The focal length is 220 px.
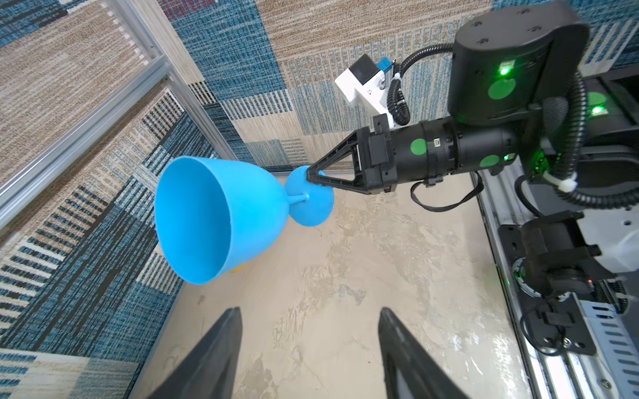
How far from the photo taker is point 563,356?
0.331m

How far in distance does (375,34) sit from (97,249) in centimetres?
68.5

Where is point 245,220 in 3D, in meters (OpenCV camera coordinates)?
(-0.040, 0.017, 0.146)

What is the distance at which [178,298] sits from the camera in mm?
584

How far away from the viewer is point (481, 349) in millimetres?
363

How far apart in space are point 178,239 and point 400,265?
1.424 ft

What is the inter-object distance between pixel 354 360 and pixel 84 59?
2.420ft

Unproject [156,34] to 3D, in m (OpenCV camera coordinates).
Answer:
(-0.350, -0.347, 0.523)

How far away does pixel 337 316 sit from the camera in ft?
1.481

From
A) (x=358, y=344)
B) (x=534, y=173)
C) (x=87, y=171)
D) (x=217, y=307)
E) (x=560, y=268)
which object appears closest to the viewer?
(x=534, y=173)

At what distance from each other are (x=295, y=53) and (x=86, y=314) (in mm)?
654

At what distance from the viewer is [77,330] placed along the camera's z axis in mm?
426

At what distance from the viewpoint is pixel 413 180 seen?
0.235 m

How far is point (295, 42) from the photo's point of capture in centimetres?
47.2

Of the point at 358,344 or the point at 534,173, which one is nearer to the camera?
the point at 534,173

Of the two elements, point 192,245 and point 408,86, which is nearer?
point 192,245

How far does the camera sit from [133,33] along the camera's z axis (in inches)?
19.91
